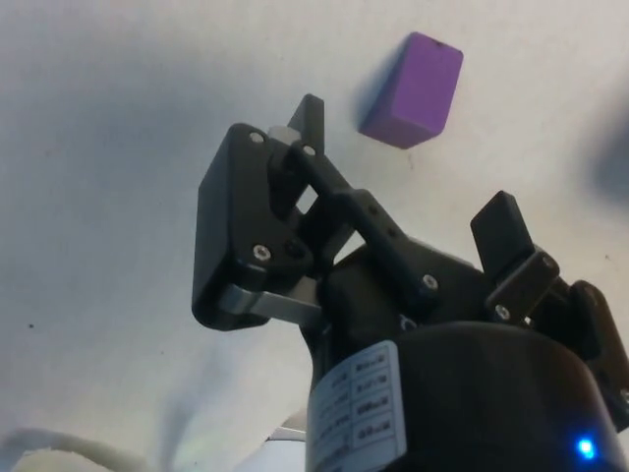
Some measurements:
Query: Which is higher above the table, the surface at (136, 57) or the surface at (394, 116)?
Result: The surface at (394, 116) is higher.
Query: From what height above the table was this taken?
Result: The camera is at 28.5 centimeters.
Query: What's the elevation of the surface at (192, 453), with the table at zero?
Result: Its height is 2.1 centimeters.
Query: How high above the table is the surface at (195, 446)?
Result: Its height is 1.9 centimeters.
